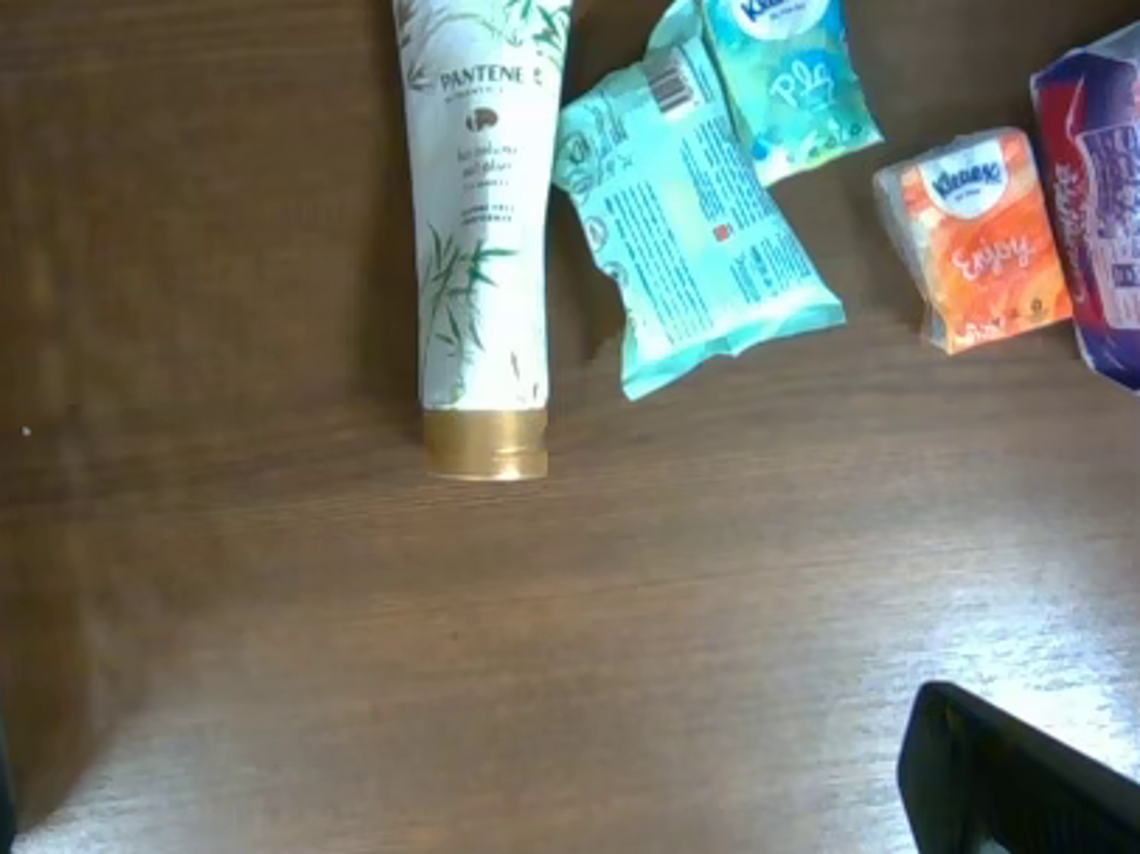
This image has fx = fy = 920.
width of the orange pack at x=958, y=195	5.4 cm
